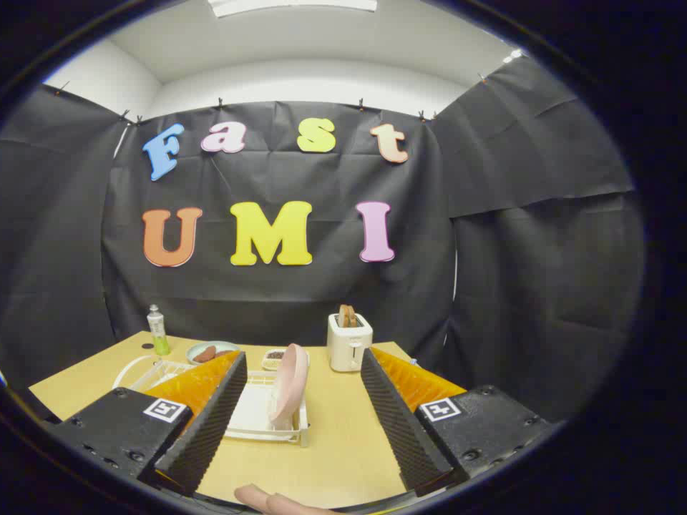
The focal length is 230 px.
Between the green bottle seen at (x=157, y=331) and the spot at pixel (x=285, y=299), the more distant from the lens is the spot at pixel (x=285, y=299).
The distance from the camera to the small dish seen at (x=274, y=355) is 699 mm.
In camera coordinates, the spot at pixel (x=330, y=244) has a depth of 958 mm.
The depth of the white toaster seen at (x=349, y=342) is 624 mm.
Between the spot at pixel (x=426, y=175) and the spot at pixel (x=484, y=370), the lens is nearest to the spot at pixel (x=484, y=370).
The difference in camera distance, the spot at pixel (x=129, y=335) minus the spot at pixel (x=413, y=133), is -408 mm.
